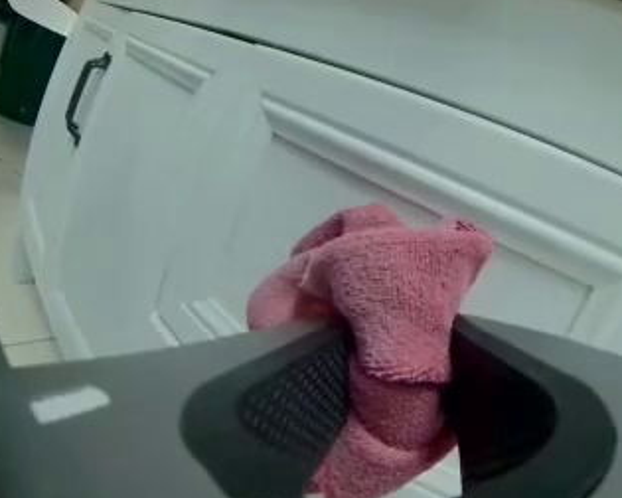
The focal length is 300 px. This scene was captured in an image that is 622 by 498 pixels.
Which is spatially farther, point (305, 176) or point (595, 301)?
point (305, 176)

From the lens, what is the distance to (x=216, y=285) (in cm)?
21.1

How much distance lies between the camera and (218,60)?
0.203 metres

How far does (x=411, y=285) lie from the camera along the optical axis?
3.42 inches

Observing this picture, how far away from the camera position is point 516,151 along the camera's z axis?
0.335 feet

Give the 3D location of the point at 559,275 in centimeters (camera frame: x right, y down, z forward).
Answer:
(10.3, 1.8, 10.1)

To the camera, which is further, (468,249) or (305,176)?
(305,176)

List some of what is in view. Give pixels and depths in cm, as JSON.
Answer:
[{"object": "pink cloth", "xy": [382, 319], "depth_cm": 8.9}, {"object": "white drawer panel", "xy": [555, 200], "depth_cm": 9.6}]

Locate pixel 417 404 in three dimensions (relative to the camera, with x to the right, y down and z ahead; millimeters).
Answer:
(31, 50, 90)

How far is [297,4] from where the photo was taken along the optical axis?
0.164 m

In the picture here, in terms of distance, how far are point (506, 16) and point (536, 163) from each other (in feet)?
0.263

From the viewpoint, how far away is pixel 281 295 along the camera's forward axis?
0.141 m

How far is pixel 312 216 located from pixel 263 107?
0.077 meters

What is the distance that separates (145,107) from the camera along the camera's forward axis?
266 millimetres

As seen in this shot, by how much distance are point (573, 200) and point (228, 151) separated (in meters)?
0.200

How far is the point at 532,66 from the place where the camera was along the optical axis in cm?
9.4
